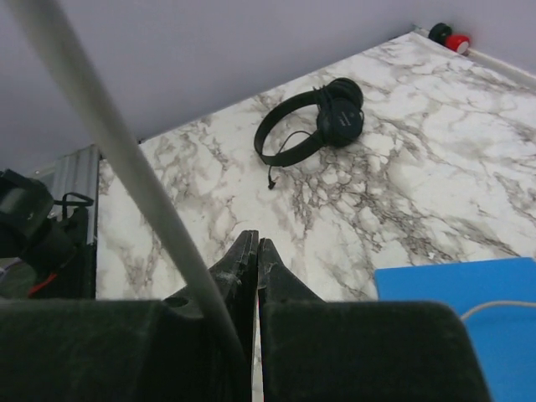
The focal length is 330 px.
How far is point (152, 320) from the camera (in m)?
0.038
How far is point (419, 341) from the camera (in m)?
0.030
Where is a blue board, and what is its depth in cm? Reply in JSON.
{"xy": [501, 331], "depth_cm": 29.1}
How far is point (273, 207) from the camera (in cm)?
46.4
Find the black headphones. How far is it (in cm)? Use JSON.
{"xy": [339, 100], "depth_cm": 48.8}
